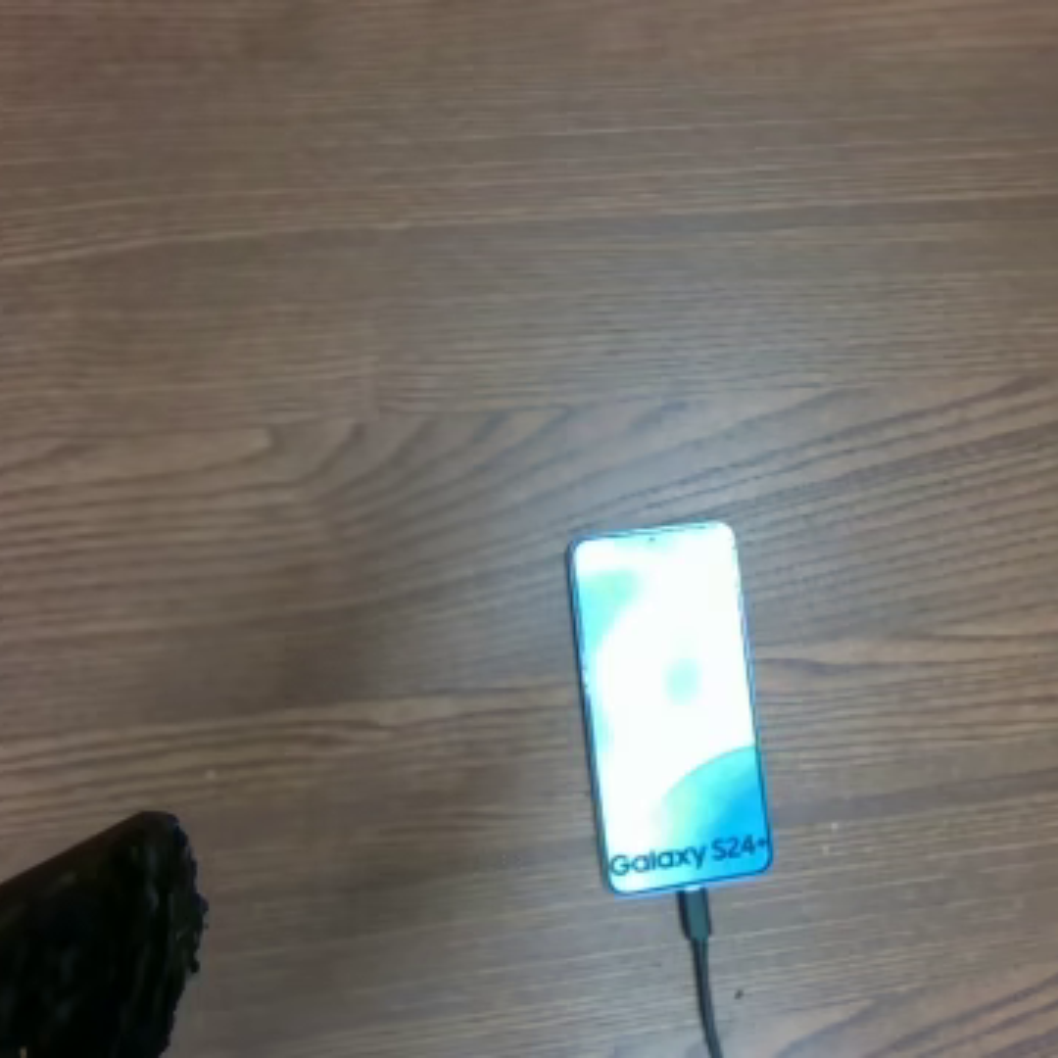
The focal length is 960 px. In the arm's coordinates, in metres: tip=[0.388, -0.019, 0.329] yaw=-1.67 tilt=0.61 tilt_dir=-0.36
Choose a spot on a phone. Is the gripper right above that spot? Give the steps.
Phone: pixel (665, 659)
Spot straight below the gripper: (528, 707)
Error right in the image: about 0.059 m
Error up in the image: about 0.022 m
Image right, in the arm's axes = (cos(yaw), sin(yaw)) = (cos(-1.67), sin(-1.67)) = (-0.099, -0.995)
Image up, in the arm's axes = (-sin(yaw), cos(yaw)) = (0.995, -0.099)
Move = error right * image right + error up * image up = 0.059 * (-0.099, -0.995) + 0.022 * (0.995, -0.099) = (0.016, -0.061) m
Goal = tip + move = (0.388, -0.019) + (0.016, -0.061) = (0.404, -0.080) m
Distance to move = sqrt(0.016^2 + (-0.061)^2) = 0.063 m
Lined up (within 0.02 m)? 0.063 >= 0.02, so no
